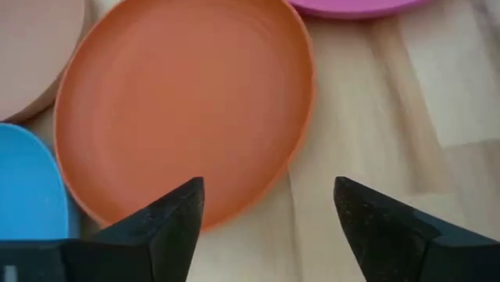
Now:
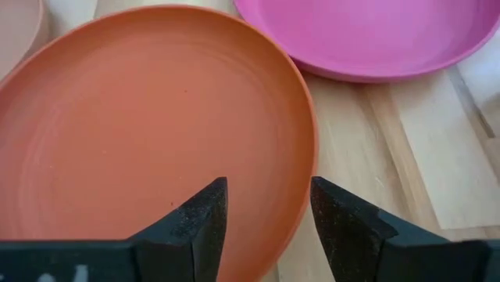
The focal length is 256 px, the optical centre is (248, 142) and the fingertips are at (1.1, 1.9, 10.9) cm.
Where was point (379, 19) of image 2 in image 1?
out of view
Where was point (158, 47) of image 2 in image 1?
[181, 15]
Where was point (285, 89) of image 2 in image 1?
[293, 38]
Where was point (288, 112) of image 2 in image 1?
[297, 59]
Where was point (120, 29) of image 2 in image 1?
[146, 3]
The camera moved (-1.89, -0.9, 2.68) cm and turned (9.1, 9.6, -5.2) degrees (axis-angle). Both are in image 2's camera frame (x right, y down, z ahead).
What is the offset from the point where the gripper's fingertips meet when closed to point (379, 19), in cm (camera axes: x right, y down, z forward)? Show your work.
Match in image 1: out of view, so can't triangulate
Estimated depth ≈ 20.4 cm
Right of the camera ≈ 10.6 cm
Down from the camera ≈ -10.0 cm
From the fingertips = (right, down, depth) − fingertips = (10.6, -10.0, 20.4) − (1.1, 1.9, 10.9) = (9.5, -11.9, 9.5) cm
Between the fingers? no
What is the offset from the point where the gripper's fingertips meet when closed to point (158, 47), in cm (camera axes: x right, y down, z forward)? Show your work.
Match in image 1: (181, 15)
Lens distortion: small
With the camera's turn undone = (181, 15) rotated by (-9.1, -9.6, 5.2) degrees = (149, 50)
Shift in x = 149 − 158 = -9 px, too small to triangulate
Estimated depth ≈ 19.9 cm
Right of the camera = (x − centre x) × depth / focal length = (158 − 248) × 19.9 / 256 = -7.0 cm
Down from the camera = (y − centre y) × depth / focal length = (47 − 142) × 19.9 / 256 = -7.4 cm
From the fingertips = (right, down, depth) − fingertips = (-7.0, -7.4, 19.9) − (1.1, 1.9, 10.9) = (-8.1, -9.3, 9.0) cm
Between the fingers? no
